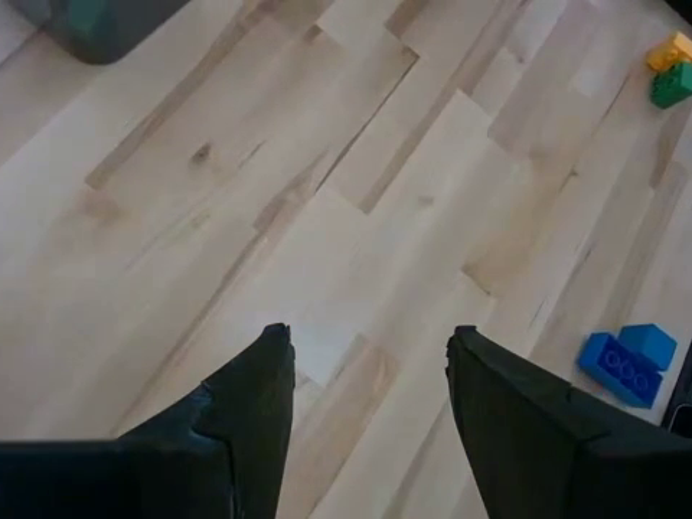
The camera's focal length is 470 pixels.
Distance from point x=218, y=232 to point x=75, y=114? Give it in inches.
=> ~5.1 inches
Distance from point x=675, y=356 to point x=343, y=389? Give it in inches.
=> ~12.6 inches
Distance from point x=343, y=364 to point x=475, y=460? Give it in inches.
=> ~10.1 inches
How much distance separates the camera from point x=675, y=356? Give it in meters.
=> Close to 0.436 meters.
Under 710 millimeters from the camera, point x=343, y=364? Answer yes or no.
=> Yes.
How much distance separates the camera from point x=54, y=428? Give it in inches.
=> Depth: 11.0 inches.
